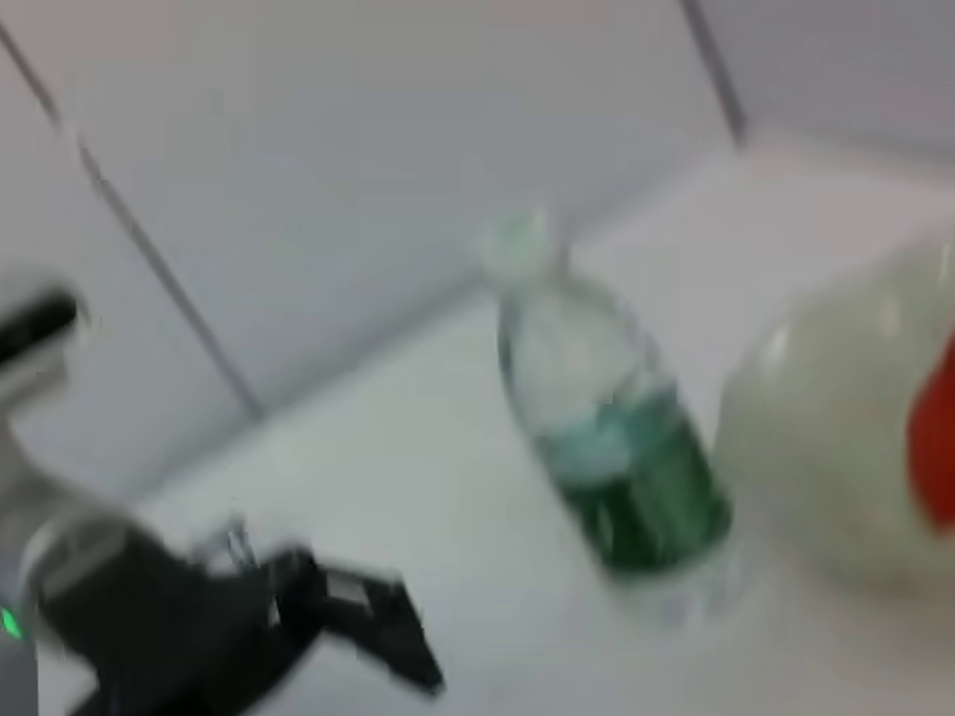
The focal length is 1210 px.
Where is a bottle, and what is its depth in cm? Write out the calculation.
Location: (599, 409)
Edges: (538, 455), (675, 384)
Apparent span = √((675 − 538)² + (455 − 384)²) = 154 px
Physical span ≈ 5.6 cm
Depth = focal length × physical span / apparent span = 1210 × 5.6 / 154 = 44.0 cm
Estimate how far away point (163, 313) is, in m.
0.84
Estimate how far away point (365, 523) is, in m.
0.66
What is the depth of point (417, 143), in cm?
83.2
